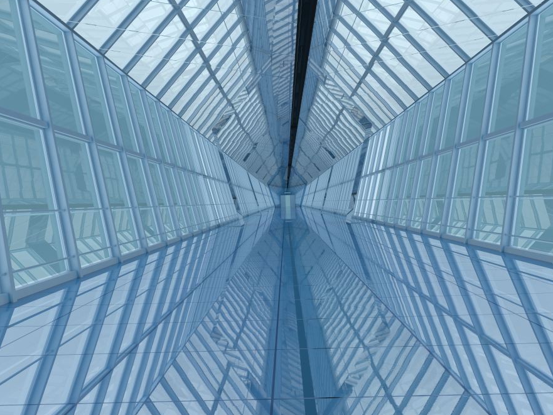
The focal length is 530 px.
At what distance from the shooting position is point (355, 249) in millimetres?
11630

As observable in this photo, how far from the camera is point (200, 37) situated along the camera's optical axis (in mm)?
9423

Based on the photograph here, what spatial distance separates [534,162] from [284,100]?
69.4ft

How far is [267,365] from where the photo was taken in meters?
3.78

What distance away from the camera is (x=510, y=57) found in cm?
3317

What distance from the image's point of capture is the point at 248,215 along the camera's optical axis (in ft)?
146

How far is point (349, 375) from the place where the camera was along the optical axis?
352 cm

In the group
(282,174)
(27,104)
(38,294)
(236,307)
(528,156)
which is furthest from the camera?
(282,174)

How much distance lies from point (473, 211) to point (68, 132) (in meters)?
8.56

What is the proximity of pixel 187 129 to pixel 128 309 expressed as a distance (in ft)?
63.2

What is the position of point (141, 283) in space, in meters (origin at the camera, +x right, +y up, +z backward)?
(-1.76, -0.93, -7.60)

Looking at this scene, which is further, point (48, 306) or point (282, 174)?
point (282, 174)

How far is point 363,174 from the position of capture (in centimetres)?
2477

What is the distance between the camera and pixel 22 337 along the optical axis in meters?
4.72

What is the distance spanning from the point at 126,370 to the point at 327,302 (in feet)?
8.34

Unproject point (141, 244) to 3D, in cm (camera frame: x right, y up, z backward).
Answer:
(-294, -75, -1242)

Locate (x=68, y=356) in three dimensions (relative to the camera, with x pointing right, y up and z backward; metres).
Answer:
(-1.41, -0.96, -4.10)

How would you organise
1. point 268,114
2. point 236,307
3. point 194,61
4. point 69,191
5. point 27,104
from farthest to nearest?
point 27,104 → point 69,191 → point 268,114 → point 194,61 → point 236,307

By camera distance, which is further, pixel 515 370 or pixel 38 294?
pixel 38 294

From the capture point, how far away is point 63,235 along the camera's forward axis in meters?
8.38

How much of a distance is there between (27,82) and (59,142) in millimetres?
6745

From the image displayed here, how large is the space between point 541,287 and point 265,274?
3516 millimetres

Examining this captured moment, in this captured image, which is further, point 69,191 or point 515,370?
point 69,191
